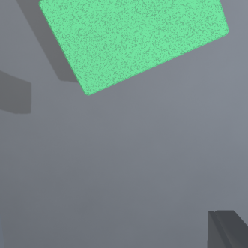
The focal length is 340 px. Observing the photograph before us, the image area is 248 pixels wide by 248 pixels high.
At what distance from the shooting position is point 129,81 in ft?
0.860

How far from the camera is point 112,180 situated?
295 millimetres

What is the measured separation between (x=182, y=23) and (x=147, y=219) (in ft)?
0.579

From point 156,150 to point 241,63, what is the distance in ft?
0.307

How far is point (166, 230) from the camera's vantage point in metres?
0.315

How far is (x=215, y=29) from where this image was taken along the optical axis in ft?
0.719

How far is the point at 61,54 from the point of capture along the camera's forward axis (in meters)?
0.255

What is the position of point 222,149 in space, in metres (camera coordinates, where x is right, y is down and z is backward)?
(0.081, 0.021, -0.283)

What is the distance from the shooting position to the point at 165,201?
30.2 centimetres

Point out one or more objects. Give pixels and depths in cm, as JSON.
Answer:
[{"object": "sponge", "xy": [133, 19], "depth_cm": 21.7}]

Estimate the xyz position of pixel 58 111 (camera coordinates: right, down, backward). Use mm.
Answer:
(-52, -9, -272)

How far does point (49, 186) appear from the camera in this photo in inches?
11.73

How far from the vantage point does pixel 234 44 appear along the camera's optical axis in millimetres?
251
